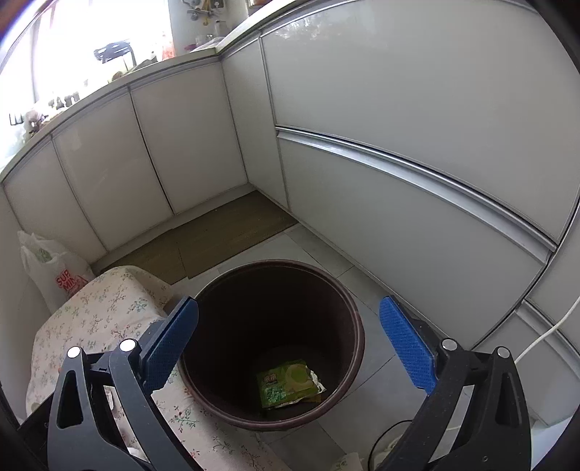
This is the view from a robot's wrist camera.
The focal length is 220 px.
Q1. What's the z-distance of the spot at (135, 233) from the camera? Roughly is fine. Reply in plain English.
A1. The scene depth at the spot at (135, 233) is 879 millimeters.

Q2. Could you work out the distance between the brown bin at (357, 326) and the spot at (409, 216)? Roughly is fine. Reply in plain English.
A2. Straight-line distance, the brown bin at (357, 326) to the spot at (409, 216): 230 millimeters.

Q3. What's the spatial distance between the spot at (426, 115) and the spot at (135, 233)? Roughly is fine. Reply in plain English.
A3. As the crow flies, the spot at (426, 115) to the spot at (135, 233) is 1139 millimeters.

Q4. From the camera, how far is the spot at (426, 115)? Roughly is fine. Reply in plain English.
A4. The scene depth at the spot at (426, 115) is 245 millimeters.

